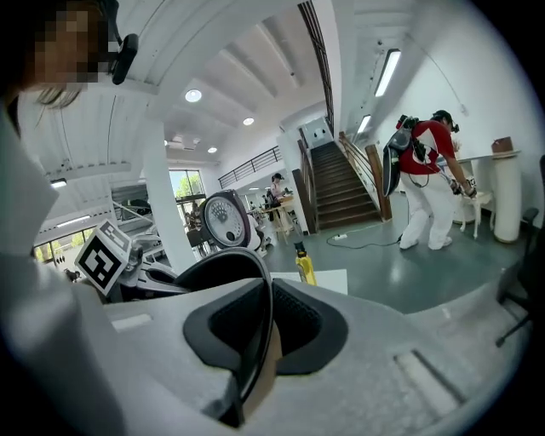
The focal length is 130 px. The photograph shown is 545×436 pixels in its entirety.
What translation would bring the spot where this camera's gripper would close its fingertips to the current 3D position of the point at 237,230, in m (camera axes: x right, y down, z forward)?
(-0.128, 0.016, 0.423)

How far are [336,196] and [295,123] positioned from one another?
4.835 meters

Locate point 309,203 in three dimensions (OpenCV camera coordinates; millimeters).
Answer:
(766, -191, 2378)

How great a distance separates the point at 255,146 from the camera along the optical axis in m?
6.423

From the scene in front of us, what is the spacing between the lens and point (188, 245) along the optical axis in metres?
1.324

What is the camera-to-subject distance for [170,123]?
3.803 metres

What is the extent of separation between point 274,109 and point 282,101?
1.783 feet

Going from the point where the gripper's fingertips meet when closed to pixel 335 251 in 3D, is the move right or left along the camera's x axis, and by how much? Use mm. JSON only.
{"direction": "right", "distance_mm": 890}

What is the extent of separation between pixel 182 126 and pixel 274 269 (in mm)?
6441

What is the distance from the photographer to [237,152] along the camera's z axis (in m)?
6.783

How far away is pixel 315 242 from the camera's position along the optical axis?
2.053 m

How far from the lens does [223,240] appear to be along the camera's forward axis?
1.925 feet

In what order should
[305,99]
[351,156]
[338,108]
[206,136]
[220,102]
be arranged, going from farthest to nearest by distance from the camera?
[206,136] > [305,99] > [220,102] > [351,156] > [338,108]

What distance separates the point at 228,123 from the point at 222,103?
4.297 feet

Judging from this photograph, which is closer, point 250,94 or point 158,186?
point 158,186

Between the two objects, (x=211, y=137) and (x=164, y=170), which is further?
(x=211, y=137)

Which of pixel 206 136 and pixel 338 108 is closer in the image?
pixel 338 108

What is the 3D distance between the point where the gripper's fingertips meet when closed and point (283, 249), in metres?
2.258

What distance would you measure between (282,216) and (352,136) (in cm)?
380.8

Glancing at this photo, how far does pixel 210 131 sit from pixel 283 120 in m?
3.652

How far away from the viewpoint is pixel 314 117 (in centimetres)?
506.3

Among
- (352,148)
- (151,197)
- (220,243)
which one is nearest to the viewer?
(220,243)

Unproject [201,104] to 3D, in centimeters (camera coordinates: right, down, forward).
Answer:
(-267.9, -433.8, 380.6)

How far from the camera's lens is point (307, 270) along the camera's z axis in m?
0.433

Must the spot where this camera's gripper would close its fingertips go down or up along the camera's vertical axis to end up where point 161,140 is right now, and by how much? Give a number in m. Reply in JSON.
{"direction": "up", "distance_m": 0.976}

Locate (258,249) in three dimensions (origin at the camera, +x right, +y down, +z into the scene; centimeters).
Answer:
(-18.1, 60.3, 210.2)

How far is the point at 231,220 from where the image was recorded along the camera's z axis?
1.725 ft
